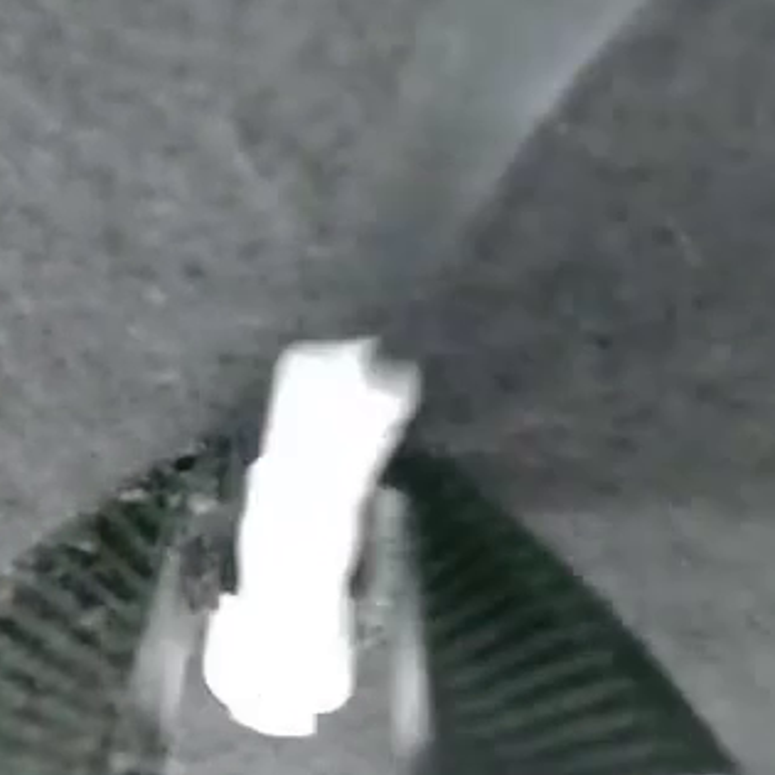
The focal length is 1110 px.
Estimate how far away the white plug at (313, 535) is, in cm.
11.8
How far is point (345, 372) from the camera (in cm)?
10.6
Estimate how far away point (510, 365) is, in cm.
10.5
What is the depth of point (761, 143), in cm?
8.2
